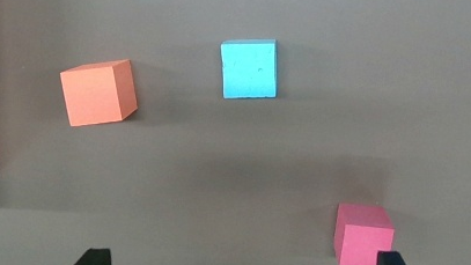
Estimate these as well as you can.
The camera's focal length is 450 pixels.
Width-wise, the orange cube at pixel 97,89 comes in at 0.077 m.
